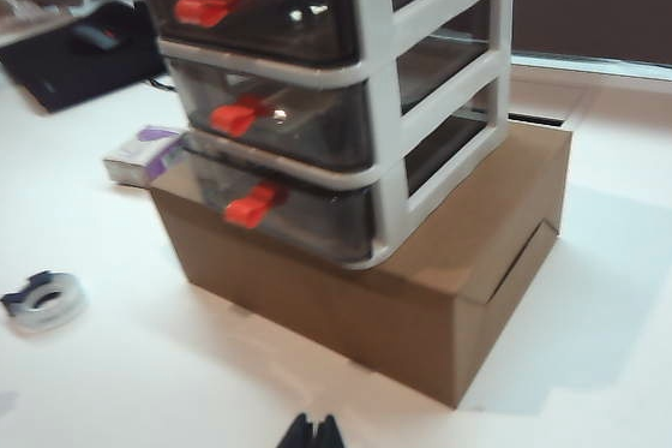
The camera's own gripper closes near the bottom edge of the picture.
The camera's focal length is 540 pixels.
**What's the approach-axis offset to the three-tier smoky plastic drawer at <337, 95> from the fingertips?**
15.8 cm.

